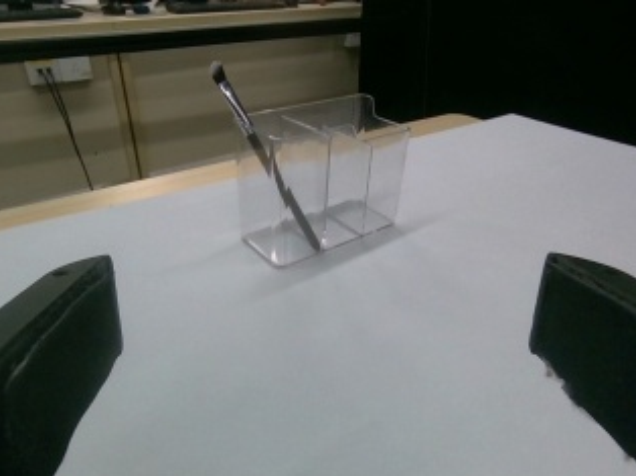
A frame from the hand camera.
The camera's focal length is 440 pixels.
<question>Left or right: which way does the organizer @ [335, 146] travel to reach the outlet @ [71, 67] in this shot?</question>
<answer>left</answer>
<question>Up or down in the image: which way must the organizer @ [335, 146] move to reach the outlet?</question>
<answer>up</answer>
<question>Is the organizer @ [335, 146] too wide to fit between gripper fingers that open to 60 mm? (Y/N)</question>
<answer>Y</answer>
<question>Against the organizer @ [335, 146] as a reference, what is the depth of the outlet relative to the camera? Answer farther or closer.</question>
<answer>farther</answer>
